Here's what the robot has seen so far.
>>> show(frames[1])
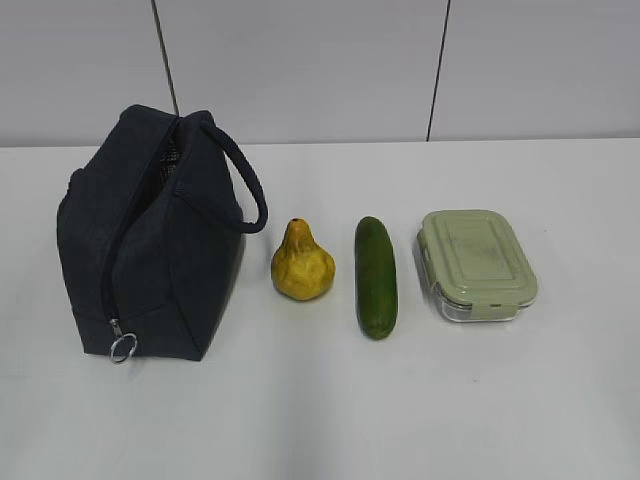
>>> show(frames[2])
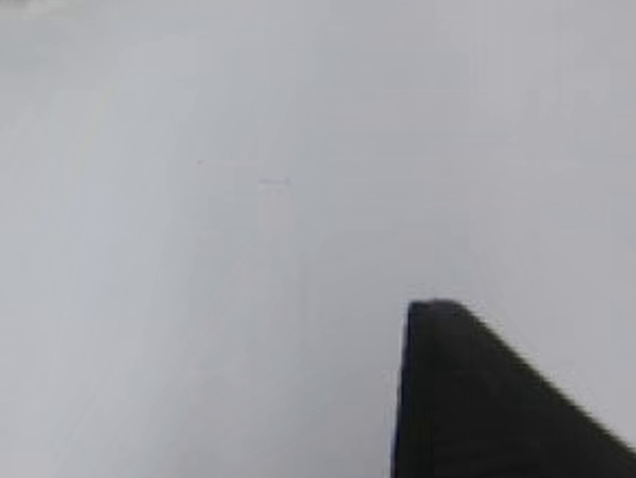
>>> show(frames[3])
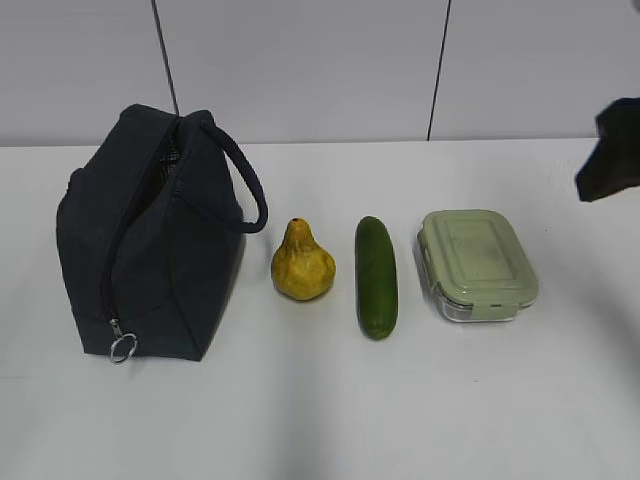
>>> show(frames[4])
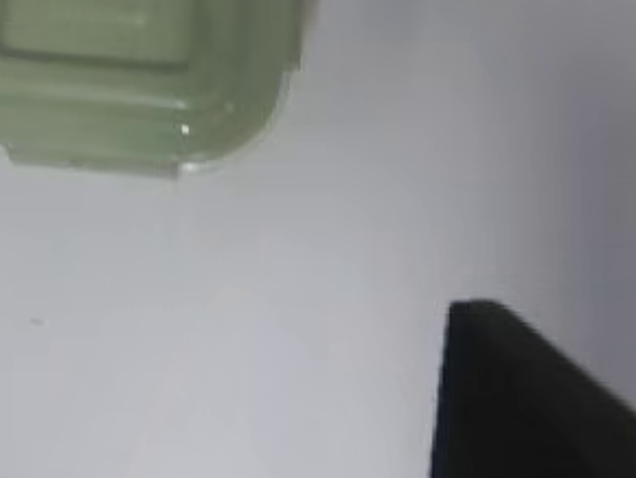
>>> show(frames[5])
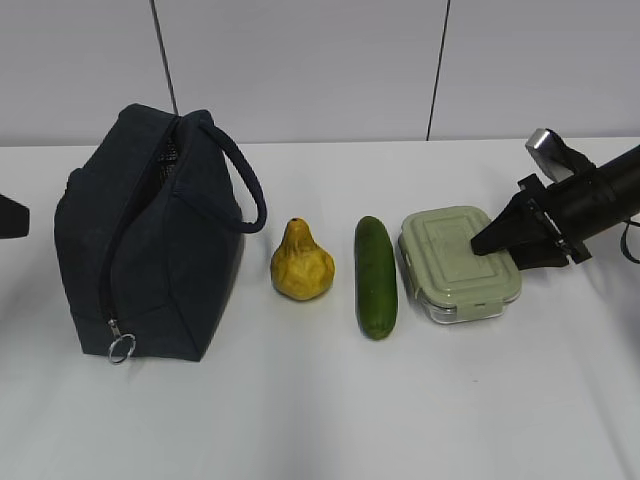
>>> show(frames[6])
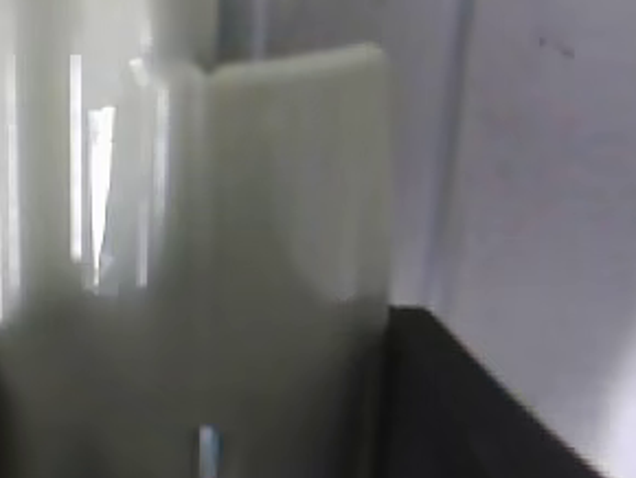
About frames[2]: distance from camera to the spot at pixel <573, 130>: 15.9 inches
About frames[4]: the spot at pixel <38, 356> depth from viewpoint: 13.2 inches
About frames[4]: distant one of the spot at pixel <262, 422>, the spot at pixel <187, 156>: The spot at pixel <262, 422>
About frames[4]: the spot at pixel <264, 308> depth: 13.1 inches
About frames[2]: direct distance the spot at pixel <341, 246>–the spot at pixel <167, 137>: 2.9 inches
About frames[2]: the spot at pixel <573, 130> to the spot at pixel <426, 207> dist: 2.6 inches
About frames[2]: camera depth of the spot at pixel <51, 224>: 14.3 inches
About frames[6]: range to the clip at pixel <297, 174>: 3.7 inches
